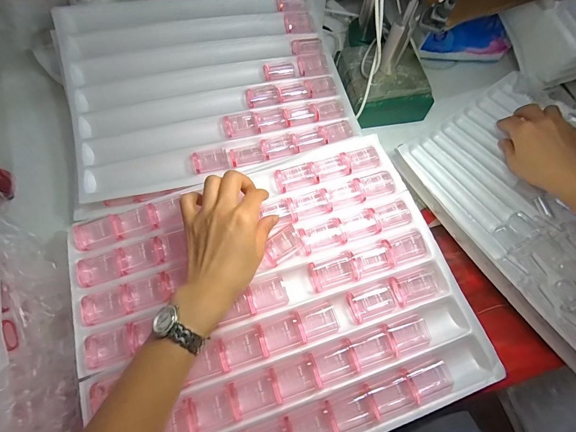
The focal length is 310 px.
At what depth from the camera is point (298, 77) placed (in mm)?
481

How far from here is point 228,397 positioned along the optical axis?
28.7 centimetres

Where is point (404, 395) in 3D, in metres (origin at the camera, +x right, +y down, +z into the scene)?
(0.110, 0.171, 0.293)

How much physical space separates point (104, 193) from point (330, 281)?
330 millimetres

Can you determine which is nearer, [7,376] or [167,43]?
[7,376]

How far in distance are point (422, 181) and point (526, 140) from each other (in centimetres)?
12.2

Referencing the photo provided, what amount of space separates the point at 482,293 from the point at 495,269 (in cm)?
5.0

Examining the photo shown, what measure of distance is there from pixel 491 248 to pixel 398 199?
130 millimetres

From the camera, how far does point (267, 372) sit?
0.30 m

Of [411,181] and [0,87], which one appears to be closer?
[411,181]

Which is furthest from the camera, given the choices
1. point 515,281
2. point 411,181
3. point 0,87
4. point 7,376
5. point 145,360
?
point 0,87

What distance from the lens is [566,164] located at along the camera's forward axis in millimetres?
348

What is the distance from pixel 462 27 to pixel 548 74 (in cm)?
14.8

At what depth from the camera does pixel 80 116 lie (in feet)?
1.42

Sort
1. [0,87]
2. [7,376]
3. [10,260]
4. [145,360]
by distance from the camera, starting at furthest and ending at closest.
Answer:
[0,87], [10,260], [7,376], [145,360]

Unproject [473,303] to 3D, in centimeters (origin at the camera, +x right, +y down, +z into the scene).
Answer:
(25.1, 11.8, 42.0)

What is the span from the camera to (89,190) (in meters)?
0.41

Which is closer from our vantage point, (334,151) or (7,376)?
(7,376)

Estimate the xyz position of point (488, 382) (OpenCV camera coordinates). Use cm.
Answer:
(19.2, 16.0, 29.7)

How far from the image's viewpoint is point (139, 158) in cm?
47.8

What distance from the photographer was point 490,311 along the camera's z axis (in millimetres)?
407

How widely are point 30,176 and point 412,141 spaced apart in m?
0.56

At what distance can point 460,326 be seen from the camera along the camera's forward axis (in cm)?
32.6
